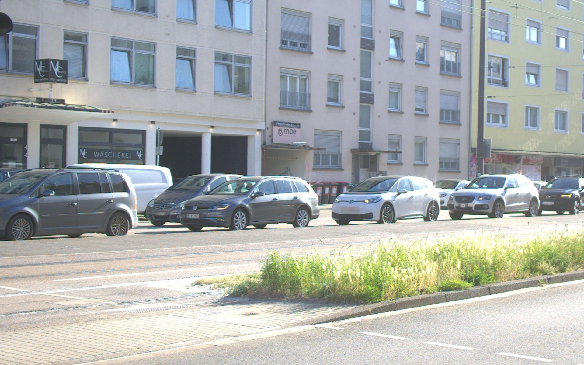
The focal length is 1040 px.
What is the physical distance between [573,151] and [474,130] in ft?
44.5

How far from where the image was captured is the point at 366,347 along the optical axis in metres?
8.70

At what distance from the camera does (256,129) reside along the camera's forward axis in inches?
1825

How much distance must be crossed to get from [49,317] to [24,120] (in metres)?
28.0

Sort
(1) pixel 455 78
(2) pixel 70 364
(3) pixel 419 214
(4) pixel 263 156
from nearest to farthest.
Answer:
(2) pixel 70 364, (3) pixel 419 214, (4) pixel 263 156, (1) pixel 455 78

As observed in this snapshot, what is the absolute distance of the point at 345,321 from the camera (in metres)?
10.1

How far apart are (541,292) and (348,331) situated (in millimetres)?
4356

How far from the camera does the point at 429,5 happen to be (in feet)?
189

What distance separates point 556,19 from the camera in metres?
69.1

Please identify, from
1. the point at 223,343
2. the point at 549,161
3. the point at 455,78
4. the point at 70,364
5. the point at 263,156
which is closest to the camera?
the point at 70,364

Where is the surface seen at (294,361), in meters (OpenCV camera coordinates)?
(0.03, 1.40, 8.02)

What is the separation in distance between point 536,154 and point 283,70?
965 inches

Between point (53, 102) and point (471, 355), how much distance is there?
92.8 feet

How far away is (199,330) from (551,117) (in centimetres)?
6248

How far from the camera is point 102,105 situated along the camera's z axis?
39.0 metres

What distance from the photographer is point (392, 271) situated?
37.3ft

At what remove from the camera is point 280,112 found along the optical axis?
47.6 metres

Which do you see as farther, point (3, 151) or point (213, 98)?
point (213, 98)

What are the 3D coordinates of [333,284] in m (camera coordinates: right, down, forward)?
(0.47, 1.14, 11.30)

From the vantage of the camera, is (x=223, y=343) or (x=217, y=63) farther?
(x=217, y=63)

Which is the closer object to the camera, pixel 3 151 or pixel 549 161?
pixel 3 151

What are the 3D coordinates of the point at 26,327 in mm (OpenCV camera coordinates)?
(-2355, 1318, 9327)

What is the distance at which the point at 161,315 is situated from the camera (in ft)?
33.5
